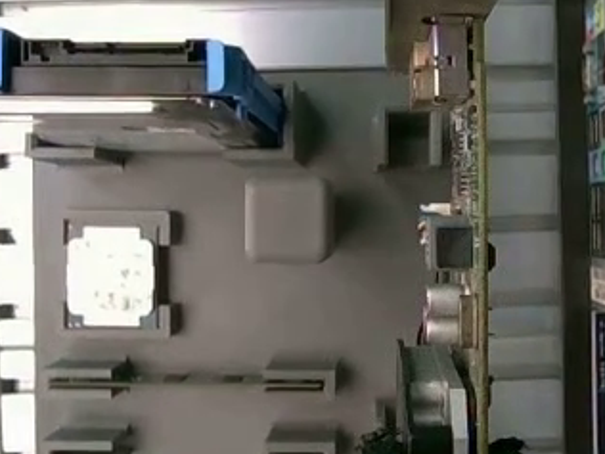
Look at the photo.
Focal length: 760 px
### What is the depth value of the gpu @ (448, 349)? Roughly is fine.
about 15 centimeters

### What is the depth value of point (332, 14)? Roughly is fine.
about 40 centimeters

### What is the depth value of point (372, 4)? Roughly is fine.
about 40 centimeters

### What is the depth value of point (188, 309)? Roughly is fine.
about 40 centimeters

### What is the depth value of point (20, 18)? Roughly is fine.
about 42 centimeters

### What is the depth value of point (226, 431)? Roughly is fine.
about 40 centimeters

